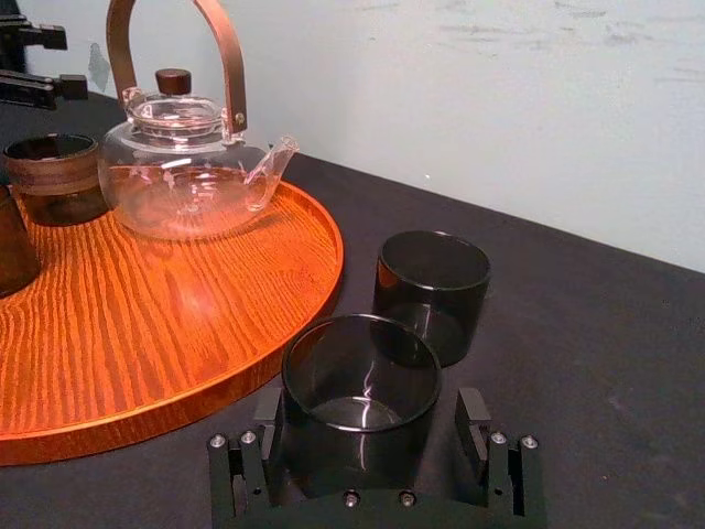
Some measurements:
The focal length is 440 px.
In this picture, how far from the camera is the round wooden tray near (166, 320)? 277 millimeters
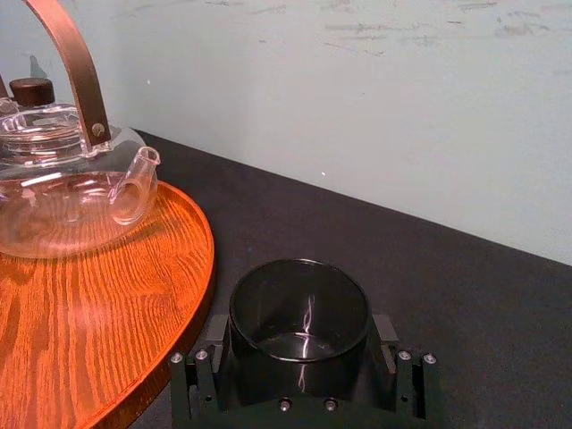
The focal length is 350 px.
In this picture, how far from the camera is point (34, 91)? 252 millimeters
